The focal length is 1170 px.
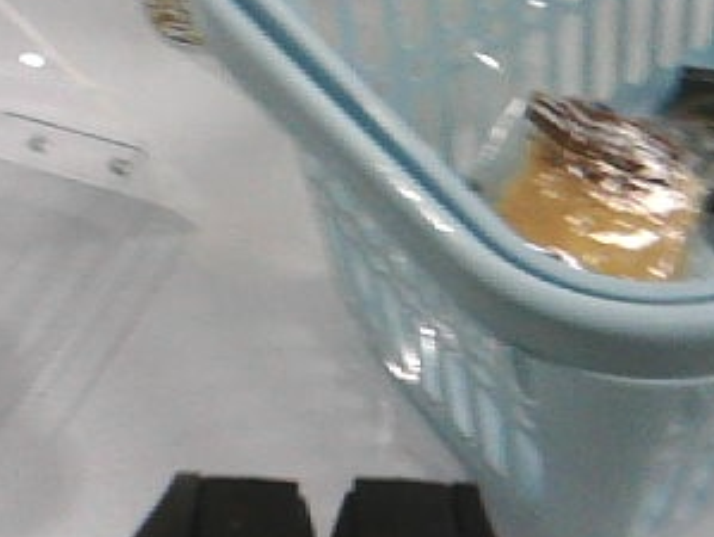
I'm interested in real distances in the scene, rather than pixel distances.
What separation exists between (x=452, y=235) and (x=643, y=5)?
27.8 cm

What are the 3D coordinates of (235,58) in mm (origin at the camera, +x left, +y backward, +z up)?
(35, -337, 60)

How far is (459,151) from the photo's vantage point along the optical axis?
498mm

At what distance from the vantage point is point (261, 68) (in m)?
0.33

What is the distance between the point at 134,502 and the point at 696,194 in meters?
0.24

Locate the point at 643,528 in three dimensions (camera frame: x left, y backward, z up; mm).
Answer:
(-95, -390, -86)

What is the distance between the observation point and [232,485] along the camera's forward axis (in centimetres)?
11.2

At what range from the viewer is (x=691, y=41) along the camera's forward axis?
53.9 cm

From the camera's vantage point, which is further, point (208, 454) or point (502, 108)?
point (502, 108)

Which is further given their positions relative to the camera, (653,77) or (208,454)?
(653,77)

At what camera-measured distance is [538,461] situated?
364 mm

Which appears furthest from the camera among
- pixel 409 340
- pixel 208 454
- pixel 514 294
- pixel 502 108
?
pixel 502 108

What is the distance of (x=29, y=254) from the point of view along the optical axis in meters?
0.54

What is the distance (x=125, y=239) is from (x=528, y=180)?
196 millimetres

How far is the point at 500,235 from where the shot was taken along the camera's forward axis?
0.27m

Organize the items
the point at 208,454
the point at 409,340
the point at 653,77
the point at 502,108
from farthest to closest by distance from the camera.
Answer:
the point at 653,77
the point at 502,108
the point at 208,454
the point at 409,340

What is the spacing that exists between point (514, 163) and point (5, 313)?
0.23m

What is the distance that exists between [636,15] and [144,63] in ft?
0.84

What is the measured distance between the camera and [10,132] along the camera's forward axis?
0.59 meters

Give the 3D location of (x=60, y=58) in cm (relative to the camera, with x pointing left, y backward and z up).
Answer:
(15.8, -62.6, 11.2)

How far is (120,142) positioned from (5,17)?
5.24 inches

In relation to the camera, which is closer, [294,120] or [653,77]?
[294,120]

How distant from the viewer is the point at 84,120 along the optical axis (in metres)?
0.59
